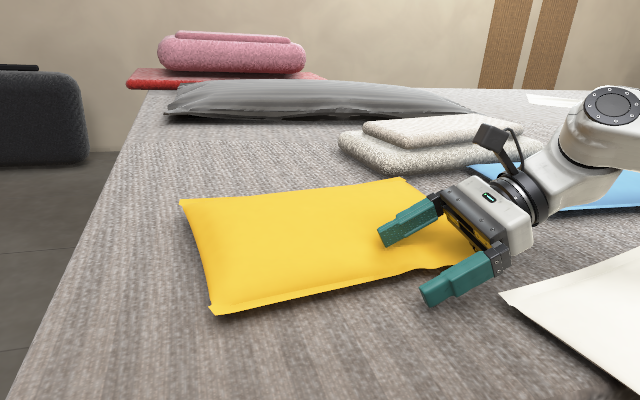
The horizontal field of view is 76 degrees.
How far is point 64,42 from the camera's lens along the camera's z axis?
2176mm

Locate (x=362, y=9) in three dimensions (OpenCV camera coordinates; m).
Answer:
(0.266, -1.191, 2.562)

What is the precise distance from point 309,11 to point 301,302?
2.398 meters

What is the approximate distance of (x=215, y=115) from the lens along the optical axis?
1148mm

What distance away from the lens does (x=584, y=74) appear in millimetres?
3266

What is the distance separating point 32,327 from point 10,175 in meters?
1.306

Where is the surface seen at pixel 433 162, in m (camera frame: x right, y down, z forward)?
(0.224, -0.074, 0.809)

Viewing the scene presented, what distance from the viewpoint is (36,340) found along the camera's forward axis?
0.358 meters

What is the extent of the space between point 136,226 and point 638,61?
4.194 m

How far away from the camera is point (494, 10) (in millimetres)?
2820

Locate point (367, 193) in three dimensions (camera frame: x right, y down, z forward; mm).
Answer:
(70, -10, 600)

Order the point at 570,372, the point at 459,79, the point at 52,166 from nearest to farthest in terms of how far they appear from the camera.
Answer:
1. the point at 570,372
2. the point at 52,166
3. the point at 459,79

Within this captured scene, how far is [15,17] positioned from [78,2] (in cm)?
31.0

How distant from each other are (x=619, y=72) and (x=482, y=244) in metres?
3.853

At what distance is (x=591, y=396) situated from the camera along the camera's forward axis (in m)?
0.344

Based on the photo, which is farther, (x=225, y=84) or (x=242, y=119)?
(x=225, y=84)

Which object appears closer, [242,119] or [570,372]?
[570,372]

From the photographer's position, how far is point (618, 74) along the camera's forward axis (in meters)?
3.368

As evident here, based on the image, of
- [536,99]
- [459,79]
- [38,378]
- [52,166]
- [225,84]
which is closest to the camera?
[38,378]

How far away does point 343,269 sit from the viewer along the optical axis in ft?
1.494

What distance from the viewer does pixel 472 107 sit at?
162.8 cm

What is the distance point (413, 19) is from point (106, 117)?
2.003 metres

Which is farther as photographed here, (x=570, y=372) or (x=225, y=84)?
(x=225, y=84)
